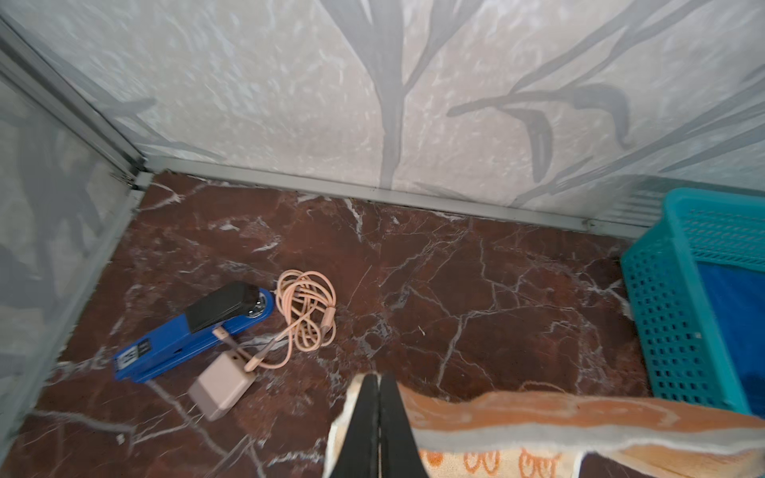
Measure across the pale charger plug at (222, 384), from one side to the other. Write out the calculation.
Physical size ≈ 4.4 cm
Opposite edges: (205, 368), (238, 400)
Apparent size = sqrt((238 - 205)^2 + (400 - 368)^2) = 46 px
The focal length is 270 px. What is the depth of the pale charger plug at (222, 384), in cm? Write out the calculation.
Depth = focal length * physical size / apparent size = 270 * 4.4 / 46 = 25.8 cm
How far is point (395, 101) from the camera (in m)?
0.290
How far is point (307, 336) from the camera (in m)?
0.302
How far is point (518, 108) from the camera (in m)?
0.282
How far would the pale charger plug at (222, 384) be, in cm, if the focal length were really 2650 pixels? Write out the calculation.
Depth = focal length * physical size / apparent size = 2650 * 4.4 / 46 = 253.5 cm
